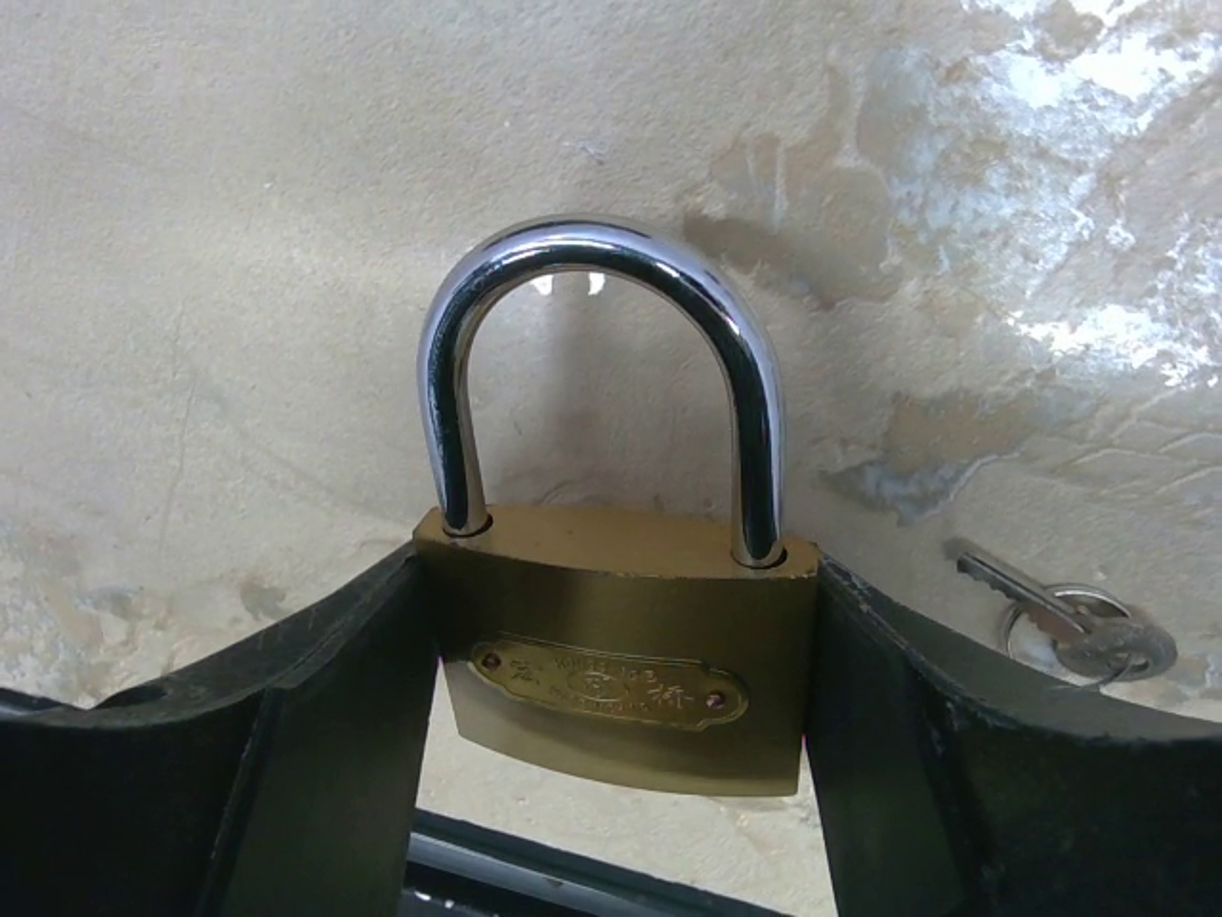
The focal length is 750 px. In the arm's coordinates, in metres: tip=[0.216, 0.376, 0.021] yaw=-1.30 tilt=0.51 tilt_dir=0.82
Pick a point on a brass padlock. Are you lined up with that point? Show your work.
Brass padlock: pixel (625, 648)
Where the gripper would land: (619, 560)
Error right in the image ≈ 0.010 m
Error up in the image ≈ 0.001 m
Image right, in the arm's axes = (cos(yaw), sin(yaw)) = (cos(-1.30), sin(-1.30)) = (0.267, -0.964)
Image up, in the arm's axes = (-sin(yaw), cos(yaw)) = (0.964, 0.267)
Move = error right × image right + error up × image up = 0.010 × (0.267, -0.964) + 0.001 × (0.964, 0.267) = (0.004, -0.009) m
Target = tip + move = (0.216, 0.376) + (0.004, -0.009) = (0.220, 0.367) m
Distance to move = √(0.004² + (-0.009)²) = 0.010 m
Lined up (within 0.02 m)? 0.010 < 0.02, so yes
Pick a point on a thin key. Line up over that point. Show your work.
Thin key: pixel (1054, 616)
Where the gripper would land: (619, 560)
Error right in the image ≈ 0.083 m
Error up in the image ≈ -0.004 m
Image right, in the arm's axes = (cos(yaw), sin(yaw)) = (cos(-1.30), sin(-1.30)) = (0.267, -0.964)
Image up, in the arm's axes = (-sin(yaw), cos(yaw)) = (0.964, 0.267)
Move = error right × image right + error up × image up = 0.083 × (0.267, -0.964) + (-0.004) × (0.964, 0.267) = (0.018, -0.081) m
Target = tip + move = (0.216, 0.376) + (0.018, -0.081) = (0.234, 0.295) m
Distance to move = √(0.018² + (-0.081)²) = 0.083 m
Lined up already (within 0.02 m)? 0.083 ≥ 0.02, so no
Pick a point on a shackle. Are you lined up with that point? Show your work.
Shackle: pixel (531, 249)
Where the gripper would land: (619, 560)
Error right in the image ≈ -0.003 m
Error up in the image ≈ 0.064 m
Image right, in the arm's axes = (cos(yaw), sin(yaw)) = (cos(-1.30), sin(-1.30)) = (0.267, -0.964)
Image up, in the arm's axes = (-sin(yaw), cos(yaw)) = (0.964, 0.267)
Move = error right × image right + error up × image up = -0.003 × (0.267, -0.964) + 0.064 × (0.964, 0.267) = (0.061, 0.020) m
Target = tip + move = (0.216, 0.376) + (0.061, 0.020) = (0.277, 0.396) m
Distance to move = √(0.061² + 0.020²) = 0.064 m
Lined up (within 0.02 m)? 0.064 ≥ 0.02, so no
